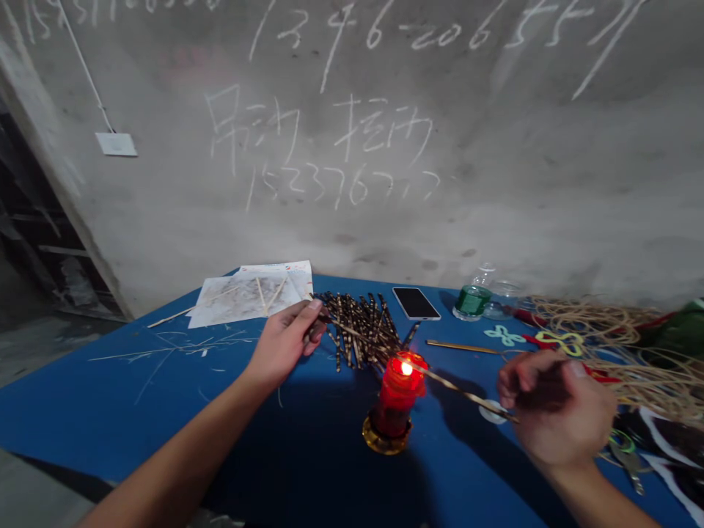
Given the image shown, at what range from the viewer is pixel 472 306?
1.673 feet

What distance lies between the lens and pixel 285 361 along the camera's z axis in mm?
241

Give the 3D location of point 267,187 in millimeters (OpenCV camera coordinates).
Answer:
(-248, -297, 666)

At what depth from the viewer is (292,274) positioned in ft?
2.451

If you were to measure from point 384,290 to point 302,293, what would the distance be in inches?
9.22

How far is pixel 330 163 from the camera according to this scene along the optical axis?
0.605m

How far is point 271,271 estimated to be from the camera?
0.744 metres

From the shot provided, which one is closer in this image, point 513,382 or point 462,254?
point 513,382

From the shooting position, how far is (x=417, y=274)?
737 millimetres

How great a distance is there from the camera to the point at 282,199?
68.1 cm

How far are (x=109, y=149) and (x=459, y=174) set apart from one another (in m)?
1.005

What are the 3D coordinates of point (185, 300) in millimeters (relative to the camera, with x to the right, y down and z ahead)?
(-405, 116, 549)

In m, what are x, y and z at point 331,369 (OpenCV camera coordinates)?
(-0.034, 0.227, 0.372)

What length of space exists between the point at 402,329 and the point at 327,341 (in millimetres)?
161

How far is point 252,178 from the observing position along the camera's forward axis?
2.153 ft

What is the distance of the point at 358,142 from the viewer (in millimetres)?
567

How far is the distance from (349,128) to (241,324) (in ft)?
2.120

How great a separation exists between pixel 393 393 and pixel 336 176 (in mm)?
627

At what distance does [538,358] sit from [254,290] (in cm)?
59.2

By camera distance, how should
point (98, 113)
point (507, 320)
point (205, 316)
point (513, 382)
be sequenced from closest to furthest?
point (513, 382) → point (205, 316) → point (507, 320) → point (98, 113)

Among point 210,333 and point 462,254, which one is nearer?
point 210,333

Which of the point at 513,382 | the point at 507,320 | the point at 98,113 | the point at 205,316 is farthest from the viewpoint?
the point at 98,113

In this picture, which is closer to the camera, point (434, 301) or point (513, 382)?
point (513, 382)
